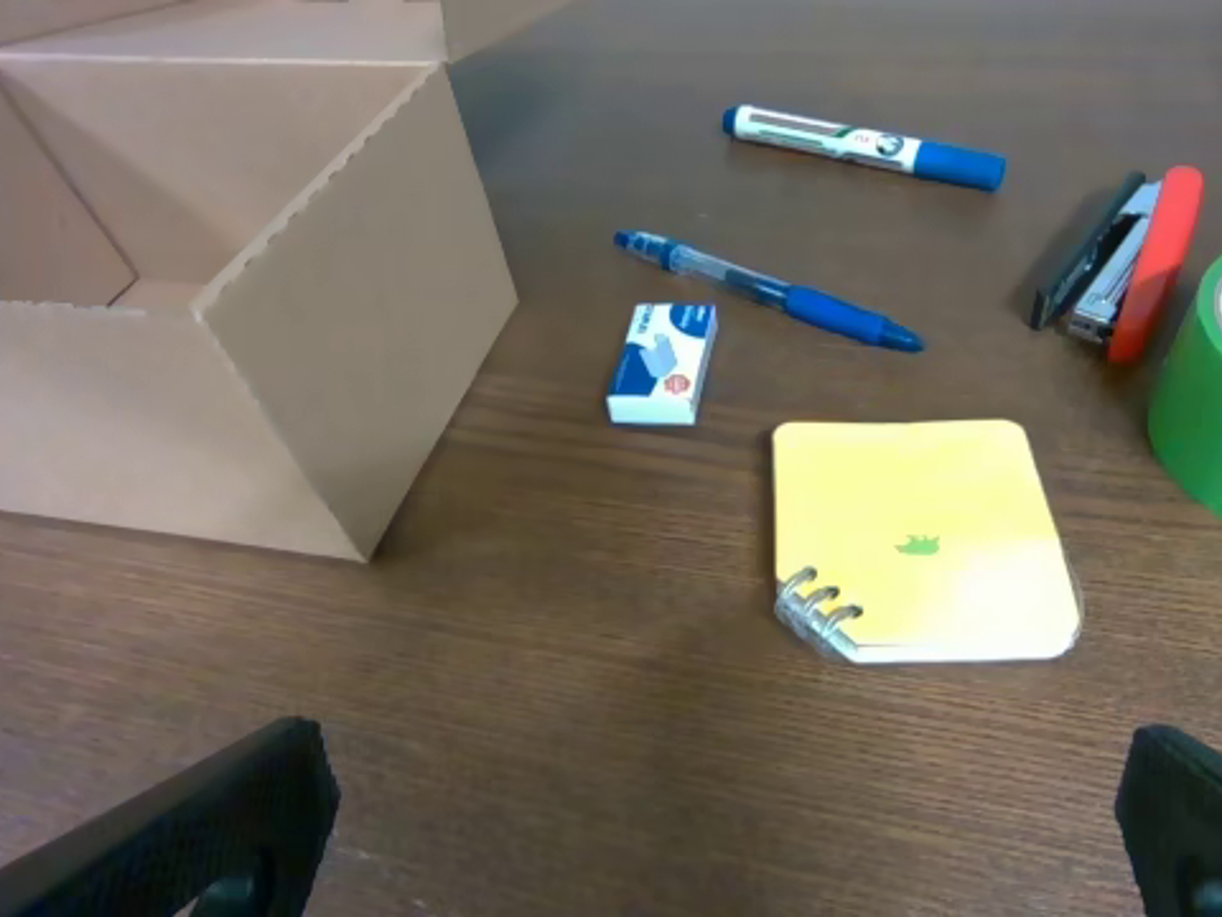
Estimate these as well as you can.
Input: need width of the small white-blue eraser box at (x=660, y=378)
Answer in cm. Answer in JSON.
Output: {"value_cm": 3.1}
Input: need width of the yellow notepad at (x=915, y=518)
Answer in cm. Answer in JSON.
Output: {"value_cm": 8.0}
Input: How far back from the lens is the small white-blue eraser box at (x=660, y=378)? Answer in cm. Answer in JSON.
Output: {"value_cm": 29.0}
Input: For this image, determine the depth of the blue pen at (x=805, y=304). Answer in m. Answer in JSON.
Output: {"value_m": 0.318}
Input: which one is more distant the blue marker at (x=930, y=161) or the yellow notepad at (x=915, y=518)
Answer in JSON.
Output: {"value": "blue marker"}
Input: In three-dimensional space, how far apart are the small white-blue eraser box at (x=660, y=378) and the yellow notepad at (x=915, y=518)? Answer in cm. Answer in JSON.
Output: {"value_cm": 10.2}
